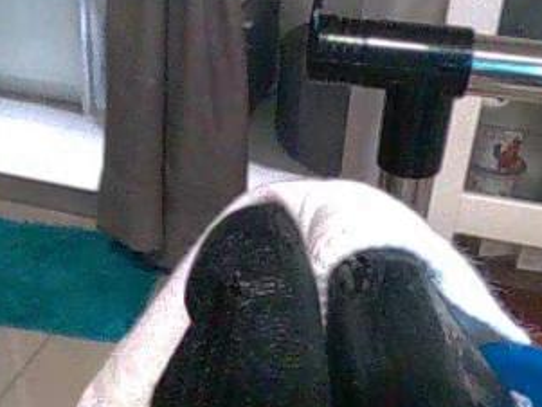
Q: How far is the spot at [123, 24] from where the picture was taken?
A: 127.3 centimetres.
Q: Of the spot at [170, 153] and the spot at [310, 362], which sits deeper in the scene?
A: The spot at [170, 153].
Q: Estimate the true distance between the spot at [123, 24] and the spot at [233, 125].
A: 26.8 centimetres.
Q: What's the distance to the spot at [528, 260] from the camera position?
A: 109.4 centimetres.
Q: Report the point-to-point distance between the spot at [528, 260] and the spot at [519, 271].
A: 2.9 centimetres.
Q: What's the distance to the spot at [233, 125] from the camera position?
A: 135.0 centimetres.
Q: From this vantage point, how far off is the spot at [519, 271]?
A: 111.6 centimetres.
